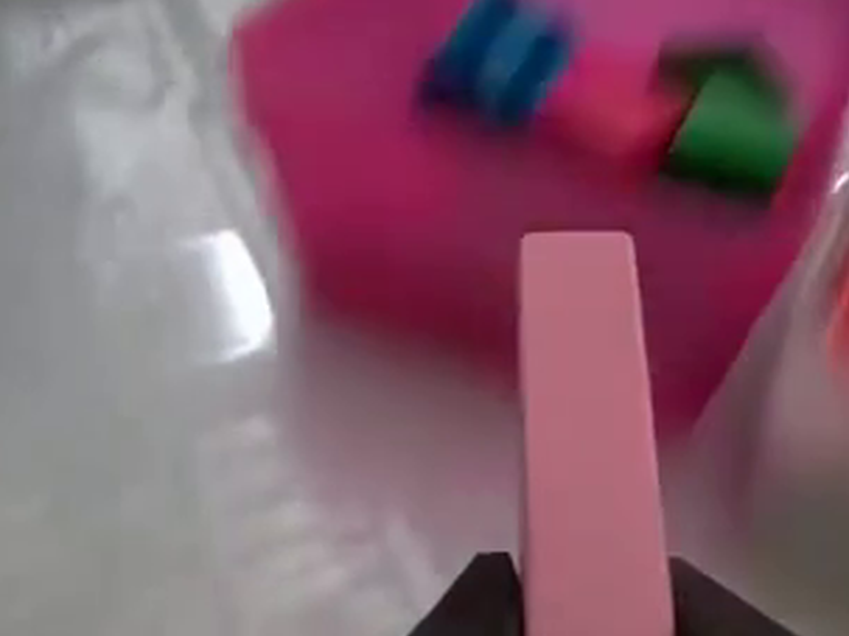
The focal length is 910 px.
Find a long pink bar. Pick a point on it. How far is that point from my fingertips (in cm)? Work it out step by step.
Where the fingertips would meet: pixel (568, 605), depth ≈ 10.9 cm
Long pink bar: pixel (584, 564), depth ≈ 9.0 cm
Forward = object depth - fingertip depth = 9.0 - 10.9 = -1.9 cm
Right of the fingertips ≈ 0.0 cm
Down from the fingertips ≈ -0.7 cm
Straight-line distance = √(forward² + right² + down²) = √((-1.9)² + 0.0² + (-0.7)²) = 2.0 cm
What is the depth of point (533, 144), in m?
0.249
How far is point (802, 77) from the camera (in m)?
0.286
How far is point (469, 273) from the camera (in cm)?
20.4
